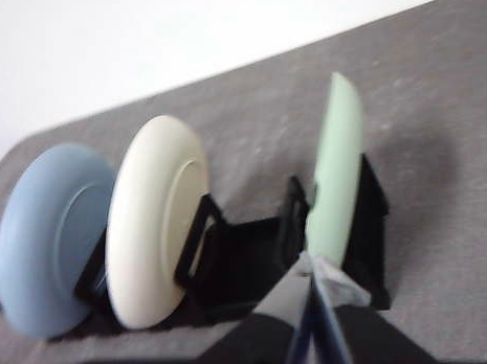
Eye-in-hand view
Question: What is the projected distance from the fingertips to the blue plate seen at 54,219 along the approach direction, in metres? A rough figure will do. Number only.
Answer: 0.27

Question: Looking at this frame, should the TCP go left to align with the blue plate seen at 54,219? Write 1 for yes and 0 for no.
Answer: 1

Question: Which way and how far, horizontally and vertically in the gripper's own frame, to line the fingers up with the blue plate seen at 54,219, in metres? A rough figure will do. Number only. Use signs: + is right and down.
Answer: [-0.23, 0.11]

